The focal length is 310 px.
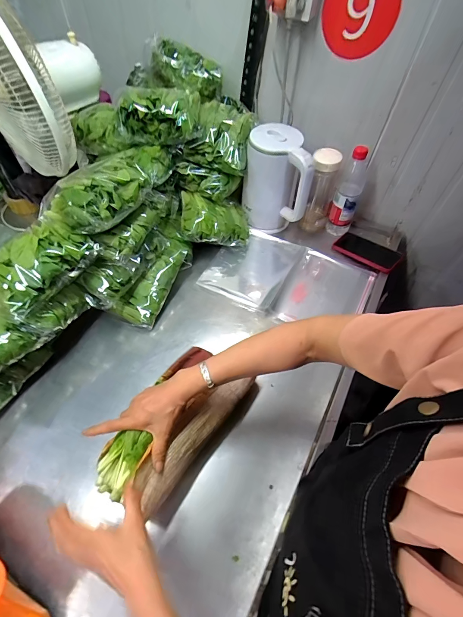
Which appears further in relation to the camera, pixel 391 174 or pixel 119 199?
pixel 391 174

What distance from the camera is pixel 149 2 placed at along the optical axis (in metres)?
0.80

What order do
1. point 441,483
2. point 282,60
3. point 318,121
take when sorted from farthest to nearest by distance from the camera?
point 318,121 > point 282,60 > point 441,483

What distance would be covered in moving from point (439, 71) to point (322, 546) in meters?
0.80

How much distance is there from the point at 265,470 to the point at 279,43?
2.726 feet

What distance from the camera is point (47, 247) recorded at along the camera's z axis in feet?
1.79

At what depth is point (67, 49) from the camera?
66.3cm

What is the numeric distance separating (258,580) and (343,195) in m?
0.79

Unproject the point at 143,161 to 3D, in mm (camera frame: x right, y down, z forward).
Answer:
(-197, -329, 691)

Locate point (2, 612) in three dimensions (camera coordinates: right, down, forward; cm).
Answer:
(-27.9, 37.1, 36.8)

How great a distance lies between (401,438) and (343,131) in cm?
102.6

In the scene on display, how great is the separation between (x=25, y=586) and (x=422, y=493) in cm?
54.9

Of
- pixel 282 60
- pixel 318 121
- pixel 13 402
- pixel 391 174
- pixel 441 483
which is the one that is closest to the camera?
pixel 441 483

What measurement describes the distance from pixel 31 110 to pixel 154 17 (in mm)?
520

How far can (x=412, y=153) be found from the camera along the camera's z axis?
0.73 meters

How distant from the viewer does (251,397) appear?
0.59 m

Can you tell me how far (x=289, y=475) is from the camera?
521 millimetres

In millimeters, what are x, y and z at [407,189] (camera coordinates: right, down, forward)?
(443, -301, 791)

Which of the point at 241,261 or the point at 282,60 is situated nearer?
the point at 282,60

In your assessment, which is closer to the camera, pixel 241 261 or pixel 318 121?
pixel 241 261

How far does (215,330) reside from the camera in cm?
70.1

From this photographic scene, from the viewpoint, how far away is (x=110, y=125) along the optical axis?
0.69 metres

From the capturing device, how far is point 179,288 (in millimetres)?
767
